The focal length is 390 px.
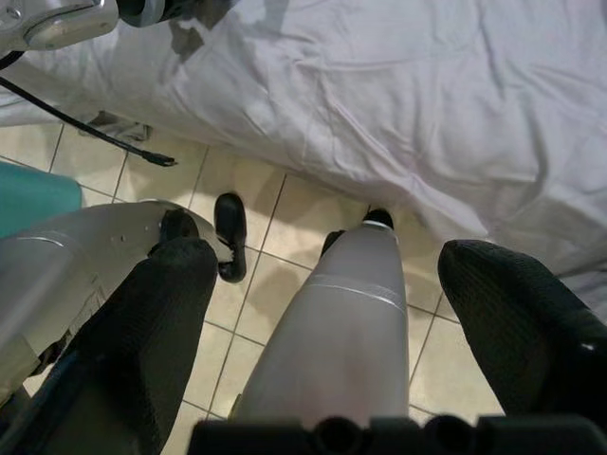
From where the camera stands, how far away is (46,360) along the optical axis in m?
0.24

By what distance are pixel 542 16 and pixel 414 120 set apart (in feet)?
0.39

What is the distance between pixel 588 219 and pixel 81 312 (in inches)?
16.10

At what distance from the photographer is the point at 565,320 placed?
6.2 centimetres

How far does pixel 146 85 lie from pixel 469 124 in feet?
0.98

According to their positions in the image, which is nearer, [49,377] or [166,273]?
[49,377]

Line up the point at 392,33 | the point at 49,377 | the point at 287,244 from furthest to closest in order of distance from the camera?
the point at 287,244, the point at 392,33, the point at 49,377

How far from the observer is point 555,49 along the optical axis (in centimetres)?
28.5

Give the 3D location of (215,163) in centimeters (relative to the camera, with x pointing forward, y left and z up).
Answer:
(78.9, 18.3, 13.1)

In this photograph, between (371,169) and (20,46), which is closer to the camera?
(20,46)

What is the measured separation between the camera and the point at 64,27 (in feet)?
0.67

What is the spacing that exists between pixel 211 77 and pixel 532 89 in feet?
0.89

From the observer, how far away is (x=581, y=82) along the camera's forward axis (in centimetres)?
28.2

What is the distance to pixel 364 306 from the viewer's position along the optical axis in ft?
0.71

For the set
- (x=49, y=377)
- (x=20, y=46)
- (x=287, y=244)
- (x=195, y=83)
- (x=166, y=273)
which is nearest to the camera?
(x=49, y=377)

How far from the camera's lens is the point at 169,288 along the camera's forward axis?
0.07 meters

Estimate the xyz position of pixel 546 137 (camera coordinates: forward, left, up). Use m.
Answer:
(0.296, -0.191, 0.070)

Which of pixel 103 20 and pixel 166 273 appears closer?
pixel 166 273

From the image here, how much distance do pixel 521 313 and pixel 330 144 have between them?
0.30m

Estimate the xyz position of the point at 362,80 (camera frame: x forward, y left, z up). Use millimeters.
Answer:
(319, -50, 123)

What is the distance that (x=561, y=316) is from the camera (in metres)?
0.06

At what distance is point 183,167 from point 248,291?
0.29 meters

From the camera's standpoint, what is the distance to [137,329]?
64 mm
